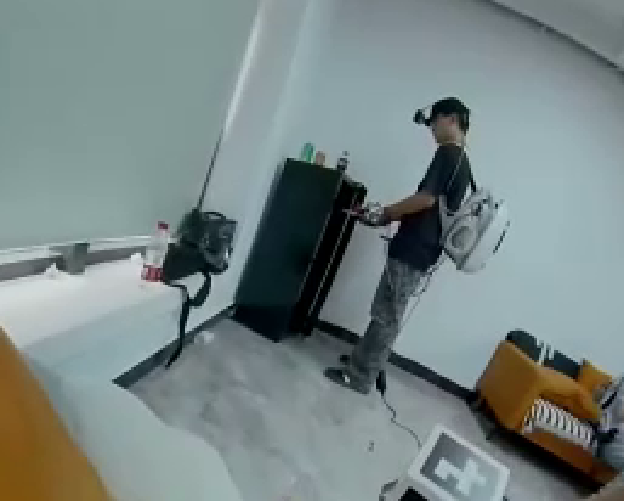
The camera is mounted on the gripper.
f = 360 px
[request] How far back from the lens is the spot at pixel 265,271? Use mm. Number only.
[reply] 2262
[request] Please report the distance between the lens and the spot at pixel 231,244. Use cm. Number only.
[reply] 180.5
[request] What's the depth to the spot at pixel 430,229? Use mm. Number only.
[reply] 2001
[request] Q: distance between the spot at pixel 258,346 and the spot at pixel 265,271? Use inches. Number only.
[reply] 18.0
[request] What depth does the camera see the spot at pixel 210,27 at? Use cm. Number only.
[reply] 135.6
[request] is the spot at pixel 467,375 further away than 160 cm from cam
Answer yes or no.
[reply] yes
